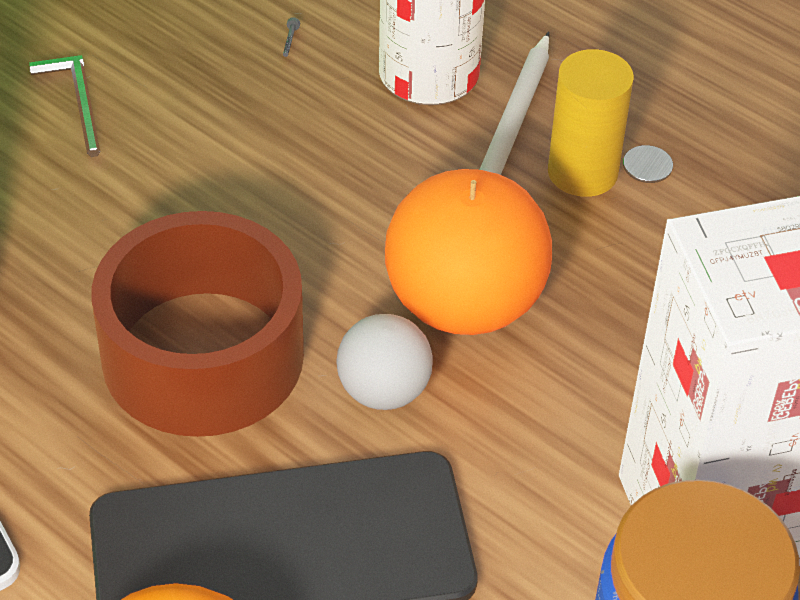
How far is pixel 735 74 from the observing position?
0.998 meters

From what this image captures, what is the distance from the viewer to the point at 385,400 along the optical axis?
0.823 m

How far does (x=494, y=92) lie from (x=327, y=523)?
0.289m

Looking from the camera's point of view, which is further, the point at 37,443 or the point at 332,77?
the point at 332,77

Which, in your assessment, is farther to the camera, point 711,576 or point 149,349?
point 149,349

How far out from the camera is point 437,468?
815 millimetres

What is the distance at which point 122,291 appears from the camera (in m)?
0.849

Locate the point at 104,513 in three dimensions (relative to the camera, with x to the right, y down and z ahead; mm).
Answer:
(-125, 91, 796)

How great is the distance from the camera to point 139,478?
0.818 metres

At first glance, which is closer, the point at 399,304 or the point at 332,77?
the point at 399,304

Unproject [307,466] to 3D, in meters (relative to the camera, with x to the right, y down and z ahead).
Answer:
(-0.040, 0.072, 0.816)

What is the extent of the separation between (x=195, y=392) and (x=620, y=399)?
7.61 inches

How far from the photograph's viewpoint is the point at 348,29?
1.014 meters

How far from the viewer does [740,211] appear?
2.306 feet

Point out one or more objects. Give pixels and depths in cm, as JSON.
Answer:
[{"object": "hex key", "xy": [80, 94], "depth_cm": 96.7}, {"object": "cylinder", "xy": [589, 122], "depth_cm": 89.8}]

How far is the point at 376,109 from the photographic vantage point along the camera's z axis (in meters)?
0.974

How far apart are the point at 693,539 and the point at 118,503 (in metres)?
0.263
